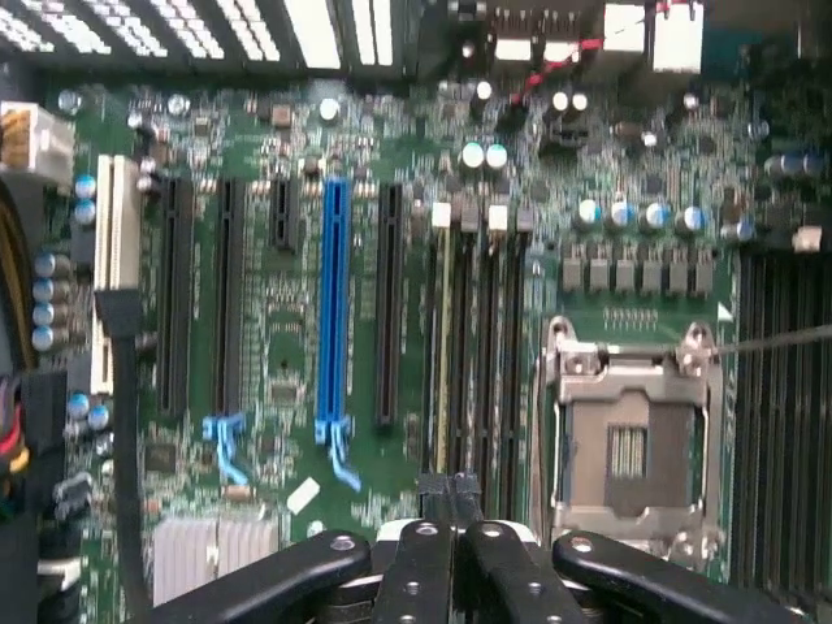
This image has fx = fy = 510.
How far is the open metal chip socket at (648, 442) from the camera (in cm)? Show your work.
True size ≈ 6.6 cm
Opposite edges: (558, 443), (721, 442)
Size in the image = sqrt((721 - 558)^2 + (443 - 442)^2) = 163 px
Distance = focal length * true size / size in the image = 510 * 6.6 / 163 = 20.7 cm
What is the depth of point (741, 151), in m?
0.204
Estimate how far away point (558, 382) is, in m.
0.198
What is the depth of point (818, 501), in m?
0.202
